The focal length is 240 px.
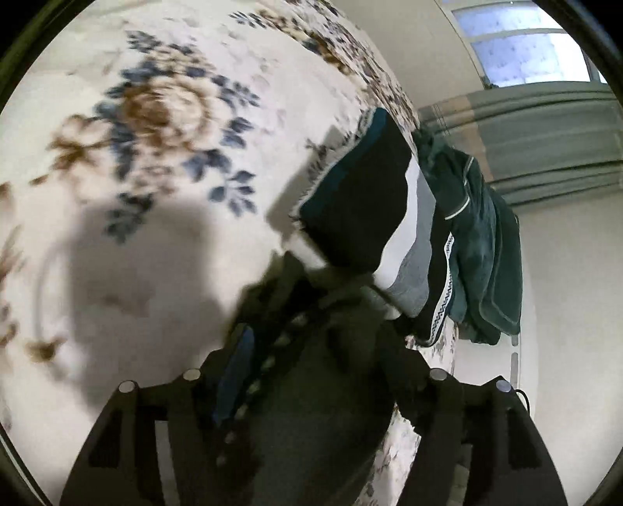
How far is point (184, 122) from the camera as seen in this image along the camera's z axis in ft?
0.51

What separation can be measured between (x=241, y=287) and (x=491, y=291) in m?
0.88

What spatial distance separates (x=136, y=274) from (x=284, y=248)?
0.450 feet

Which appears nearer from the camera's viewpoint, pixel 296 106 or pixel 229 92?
pixel 229 92

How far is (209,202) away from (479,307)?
898 millimetres

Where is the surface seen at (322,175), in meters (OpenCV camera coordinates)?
(0.009, -0.075, 0.193)

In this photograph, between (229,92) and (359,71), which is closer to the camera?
(229,92)

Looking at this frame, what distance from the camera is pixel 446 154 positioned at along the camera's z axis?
2.123ft

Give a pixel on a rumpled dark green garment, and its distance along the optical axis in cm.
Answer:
(483, 249), 64.1 cm

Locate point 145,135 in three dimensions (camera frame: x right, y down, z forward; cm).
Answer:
(-12.7, -9.9, 13.0)

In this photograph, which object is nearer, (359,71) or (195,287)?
(195,287)

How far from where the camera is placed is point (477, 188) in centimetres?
60.3

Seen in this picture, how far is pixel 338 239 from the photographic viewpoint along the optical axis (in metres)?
0.19

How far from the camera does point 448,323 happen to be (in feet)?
2.55

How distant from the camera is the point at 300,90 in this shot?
28.1cm

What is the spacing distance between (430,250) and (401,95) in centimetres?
82.6

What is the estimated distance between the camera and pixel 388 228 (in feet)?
0.70

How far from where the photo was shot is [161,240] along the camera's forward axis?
5.57 inches
